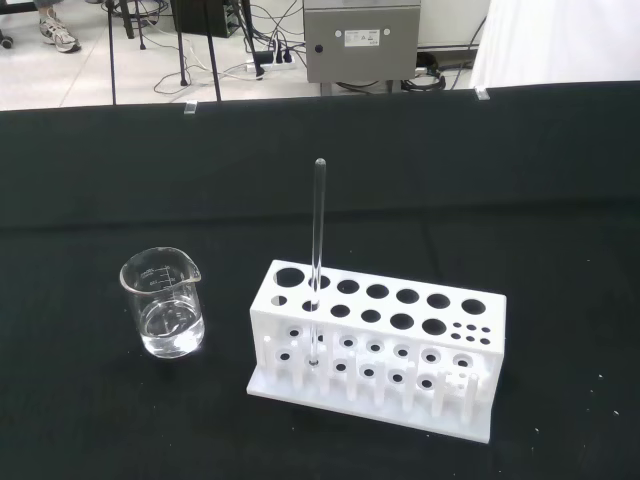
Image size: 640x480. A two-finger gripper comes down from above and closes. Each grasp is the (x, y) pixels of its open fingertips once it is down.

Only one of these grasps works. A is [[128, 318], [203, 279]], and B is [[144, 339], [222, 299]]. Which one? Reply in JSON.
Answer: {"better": "A", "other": "slips"}

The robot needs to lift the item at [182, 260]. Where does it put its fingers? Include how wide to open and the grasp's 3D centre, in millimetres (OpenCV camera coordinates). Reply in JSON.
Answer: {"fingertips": [[117, 304], [208, 278]], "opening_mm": 90, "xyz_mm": [-159, 50, 611]}

